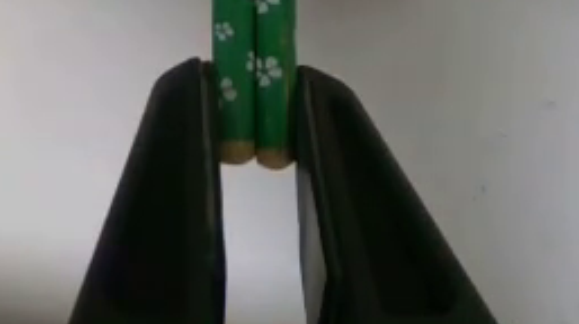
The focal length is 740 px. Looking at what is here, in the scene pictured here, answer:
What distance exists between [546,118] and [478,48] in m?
0.025

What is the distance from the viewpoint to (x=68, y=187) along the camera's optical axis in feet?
0.651

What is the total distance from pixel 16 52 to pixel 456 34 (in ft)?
0.362

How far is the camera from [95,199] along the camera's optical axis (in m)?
0.200

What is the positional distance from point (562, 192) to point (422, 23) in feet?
0.186

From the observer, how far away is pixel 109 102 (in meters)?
0.188

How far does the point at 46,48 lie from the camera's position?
0.183 m

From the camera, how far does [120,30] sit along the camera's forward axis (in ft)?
0.592

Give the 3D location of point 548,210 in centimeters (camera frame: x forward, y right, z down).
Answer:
(19.6, 6.5, 1.2)

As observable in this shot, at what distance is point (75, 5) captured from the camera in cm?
17.8

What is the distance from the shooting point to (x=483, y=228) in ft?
0.653

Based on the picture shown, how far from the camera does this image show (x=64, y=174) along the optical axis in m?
0.197

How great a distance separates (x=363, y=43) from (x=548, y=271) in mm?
78

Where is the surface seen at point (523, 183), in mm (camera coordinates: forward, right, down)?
(194, 58, 5)

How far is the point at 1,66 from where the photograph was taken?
184 mm

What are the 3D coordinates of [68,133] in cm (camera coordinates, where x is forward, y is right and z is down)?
(19.2, -6.0, -0.8)
